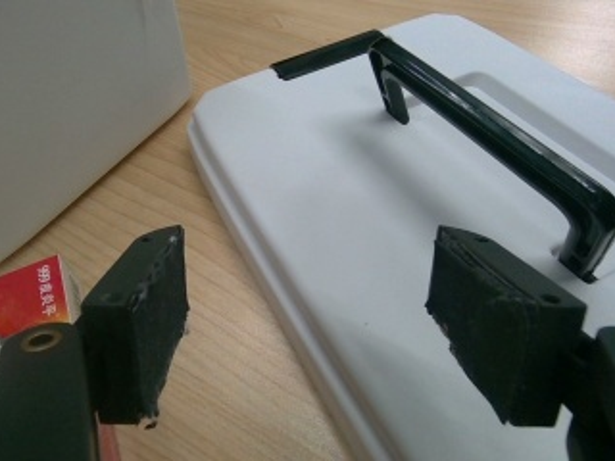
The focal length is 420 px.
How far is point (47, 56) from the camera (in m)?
0.160
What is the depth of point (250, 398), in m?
0.148
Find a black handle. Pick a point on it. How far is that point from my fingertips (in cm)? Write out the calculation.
Where the fingertips would meet: pixel (304, 262), depth ≈ 11.2 cm
Black handle: pixel (590, 208), depth ≈ 10.7 cm
Ahead = object depth - fingertip depth = 10.7 - 11.2 = -0.5 cm
Right of the fingertips ≈ 7.4 cm
Down from the fingertips ≈ -1.4 cm
Distance = sqrt(ahead^2 + right^2 + down^2) = sqrt((-0.5)^2 + 7.4^2 + (-1.4)^2) = 7.5 cm
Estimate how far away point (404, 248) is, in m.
0.148
